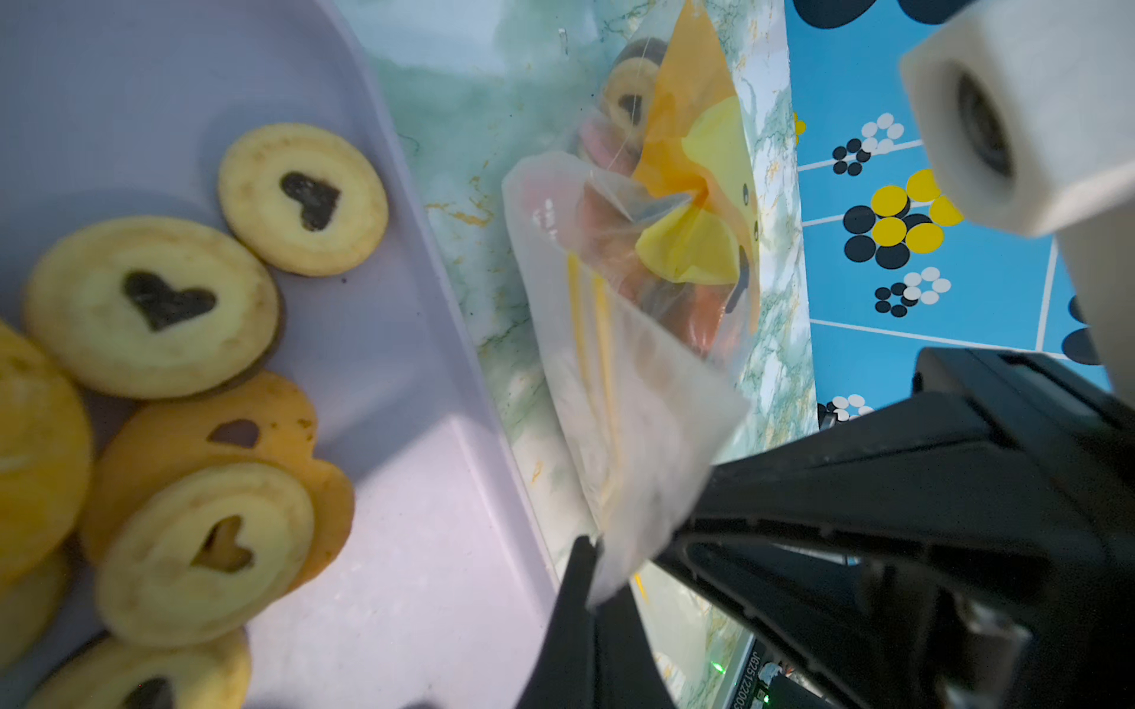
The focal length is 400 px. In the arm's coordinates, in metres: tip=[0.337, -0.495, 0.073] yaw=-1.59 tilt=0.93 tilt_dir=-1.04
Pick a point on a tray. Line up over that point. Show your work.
Tray: at (136, 84)
Going straight down, the gripper lands at: (468, 496)
Offset right in the image ≈ -0.069 m
Offset up in the image ≈ 0.095 m
Image right, in the arm's axes = (cos(yaw), sin(yaw)) = (cos(-1.59), sin(-1.59)) = (-0.019, -1.000)
Image up, in the arm's axes = (-sin(yaw), cos(yaw)) = (1.000, -0.019)
Move = offset right × image right + offset up × image up = -0.069 × (-0.019, -1.000) + 0.095 × (1.000, -0.019) = (0.096, 0.067) m
Goal = tip + move = (0.337, -0.495) + (0.096, 0.067) = (0.433, -0.428) m
Length of the move = √(0.096² + 0.067²) = 0.117 m
Lined up before moving (within 0.02 m)? 0.117 ≥ 0.02, so no
